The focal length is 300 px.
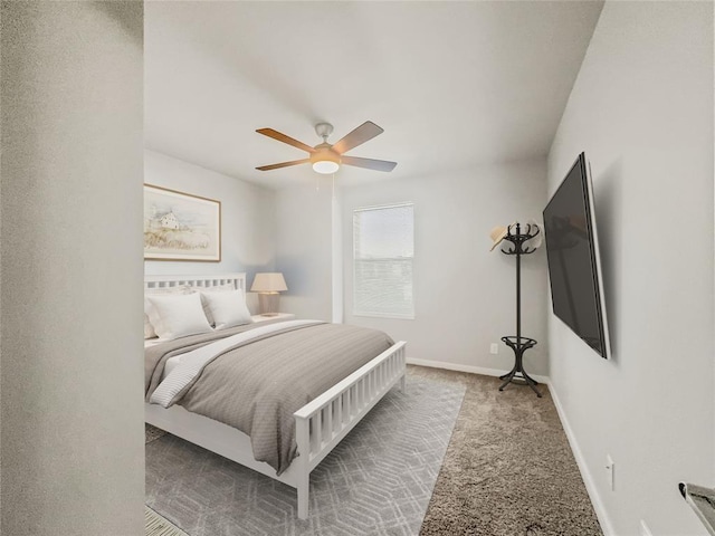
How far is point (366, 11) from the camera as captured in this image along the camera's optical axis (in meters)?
1.45

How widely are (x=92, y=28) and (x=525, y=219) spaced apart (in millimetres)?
3667

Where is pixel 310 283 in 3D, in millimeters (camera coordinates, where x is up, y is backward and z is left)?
(-229, -4523, 721)

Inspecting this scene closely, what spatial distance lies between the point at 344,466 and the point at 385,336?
124 centimetres

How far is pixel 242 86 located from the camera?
2.04 m

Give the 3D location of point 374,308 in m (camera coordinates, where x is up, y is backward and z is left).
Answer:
(-0.59, -4.33, -0.25)

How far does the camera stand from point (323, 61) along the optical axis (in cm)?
179

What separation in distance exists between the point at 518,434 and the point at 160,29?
11.3 feet

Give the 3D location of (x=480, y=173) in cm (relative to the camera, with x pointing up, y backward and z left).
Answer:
(113, -357, -148)

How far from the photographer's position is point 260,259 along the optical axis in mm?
4566

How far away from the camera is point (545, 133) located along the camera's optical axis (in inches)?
107

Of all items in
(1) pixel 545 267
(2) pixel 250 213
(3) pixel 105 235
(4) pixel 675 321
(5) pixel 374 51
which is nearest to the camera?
(3) pixel 105 235

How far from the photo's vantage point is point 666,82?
0.92m

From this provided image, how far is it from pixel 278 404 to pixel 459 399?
200cm

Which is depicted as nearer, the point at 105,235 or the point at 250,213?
the point at 105,235

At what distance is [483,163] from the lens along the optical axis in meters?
3.50

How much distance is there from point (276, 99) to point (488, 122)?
1752 millimetres

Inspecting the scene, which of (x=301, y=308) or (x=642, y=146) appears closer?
(x=642, y=146)

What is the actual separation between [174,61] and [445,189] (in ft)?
9.79

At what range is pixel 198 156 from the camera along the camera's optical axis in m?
3.34

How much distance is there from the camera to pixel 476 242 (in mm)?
3600

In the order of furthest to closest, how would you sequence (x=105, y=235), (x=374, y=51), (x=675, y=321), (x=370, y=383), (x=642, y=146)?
(x=370, y=383) → (x=374, y=51) → (x=642, y=146) → (x=675, y=321) → (x=105, y=235)

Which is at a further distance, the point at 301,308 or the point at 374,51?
the point at 301,308
